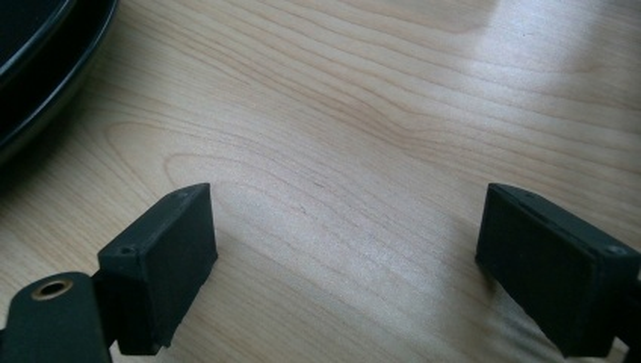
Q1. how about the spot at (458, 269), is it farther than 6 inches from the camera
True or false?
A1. False

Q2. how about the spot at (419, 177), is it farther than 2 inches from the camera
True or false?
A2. True

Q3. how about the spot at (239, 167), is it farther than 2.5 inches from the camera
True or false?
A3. True

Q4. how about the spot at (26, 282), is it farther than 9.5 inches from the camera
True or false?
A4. False

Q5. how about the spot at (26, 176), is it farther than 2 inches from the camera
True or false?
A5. True

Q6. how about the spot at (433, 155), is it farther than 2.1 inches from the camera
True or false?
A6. True

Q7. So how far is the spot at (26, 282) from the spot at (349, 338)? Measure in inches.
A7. Approx. 3.8 inches

